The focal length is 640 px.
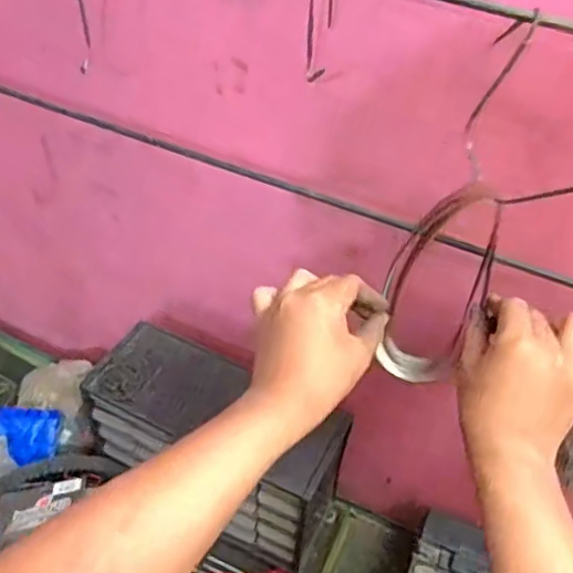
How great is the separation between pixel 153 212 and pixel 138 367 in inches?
7.23

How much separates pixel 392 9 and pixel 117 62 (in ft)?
0.894

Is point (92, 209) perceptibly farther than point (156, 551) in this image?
Yes

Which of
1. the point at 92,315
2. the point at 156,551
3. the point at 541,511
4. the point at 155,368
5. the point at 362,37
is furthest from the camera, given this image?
the point at 92,315

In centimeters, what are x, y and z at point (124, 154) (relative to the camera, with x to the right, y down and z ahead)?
(-17.4, -14.2, 69.2)

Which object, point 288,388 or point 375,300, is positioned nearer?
point 288,388

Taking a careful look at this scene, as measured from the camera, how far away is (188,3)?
1.778 ft

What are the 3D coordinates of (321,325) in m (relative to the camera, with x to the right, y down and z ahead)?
(0.025, 0.028, 0.461)

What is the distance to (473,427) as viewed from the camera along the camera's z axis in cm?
45.3

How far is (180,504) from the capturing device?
384mm

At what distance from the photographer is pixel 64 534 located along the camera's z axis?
36.4 cm

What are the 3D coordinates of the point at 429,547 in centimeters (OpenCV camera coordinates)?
(16.7, 30.3, 74.7)

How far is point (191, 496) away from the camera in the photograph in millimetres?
389

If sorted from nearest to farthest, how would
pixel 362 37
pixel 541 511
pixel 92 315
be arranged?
pixel 541 511, pixel 362 37, pixel 92 315

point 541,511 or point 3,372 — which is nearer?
point 541,511

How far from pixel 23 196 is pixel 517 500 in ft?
2.291

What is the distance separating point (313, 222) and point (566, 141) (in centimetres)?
23.9

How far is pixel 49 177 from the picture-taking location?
79.5cm

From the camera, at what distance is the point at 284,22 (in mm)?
514

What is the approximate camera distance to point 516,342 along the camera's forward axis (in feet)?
1.457

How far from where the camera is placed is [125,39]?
585 mm

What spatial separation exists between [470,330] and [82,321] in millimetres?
638

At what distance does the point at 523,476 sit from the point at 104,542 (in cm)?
26.7
